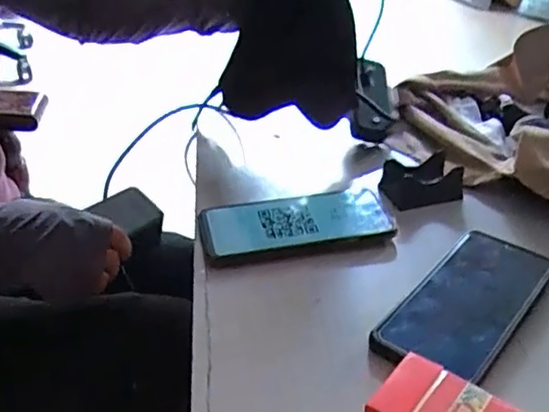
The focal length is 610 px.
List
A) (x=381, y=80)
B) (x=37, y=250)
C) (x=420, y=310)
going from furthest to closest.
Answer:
(x=381, y=80) > (x=37, y=250) > (x=420, y=310)

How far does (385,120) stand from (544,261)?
24.8 centimetres

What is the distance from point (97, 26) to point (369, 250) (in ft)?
1.588

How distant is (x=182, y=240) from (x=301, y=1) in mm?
304

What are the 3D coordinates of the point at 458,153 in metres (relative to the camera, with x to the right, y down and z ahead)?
(0.188, -0.054, 0.617)

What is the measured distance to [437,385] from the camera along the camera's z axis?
365mm

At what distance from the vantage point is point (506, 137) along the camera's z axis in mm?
655

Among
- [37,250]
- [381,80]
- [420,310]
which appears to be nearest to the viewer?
[420,310]

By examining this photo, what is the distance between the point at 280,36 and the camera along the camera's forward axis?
728 mm

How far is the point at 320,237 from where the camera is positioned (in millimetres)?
514

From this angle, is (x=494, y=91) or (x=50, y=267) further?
(x=494, y=91)

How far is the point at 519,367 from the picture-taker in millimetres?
405

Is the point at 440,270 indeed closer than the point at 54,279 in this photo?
Yes

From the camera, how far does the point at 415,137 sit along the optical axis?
0.685m

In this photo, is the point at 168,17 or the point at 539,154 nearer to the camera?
the point at 539,154

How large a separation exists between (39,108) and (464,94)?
1.891ft

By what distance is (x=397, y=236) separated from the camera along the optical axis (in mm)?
524

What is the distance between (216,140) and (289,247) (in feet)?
0.838

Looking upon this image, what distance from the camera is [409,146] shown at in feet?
2.217

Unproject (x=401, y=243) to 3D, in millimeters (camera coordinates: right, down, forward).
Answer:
(110, 33, 519)

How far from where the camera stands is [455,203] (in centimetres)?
57.5

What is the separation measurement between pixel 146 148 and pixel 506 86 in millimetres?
443

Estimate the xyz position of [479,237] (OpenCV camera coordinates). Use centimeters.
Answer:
(17.6, 2.7, 51.2)
